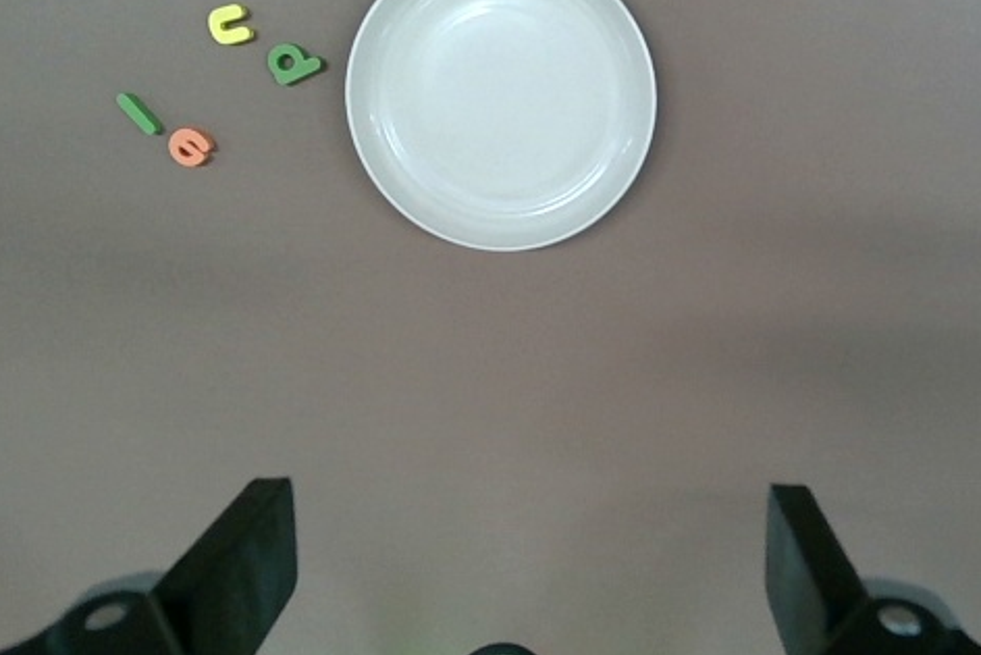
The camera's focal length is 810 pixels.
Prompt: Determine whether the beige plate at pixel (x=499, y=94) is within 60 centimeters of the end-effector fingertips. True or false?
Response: True

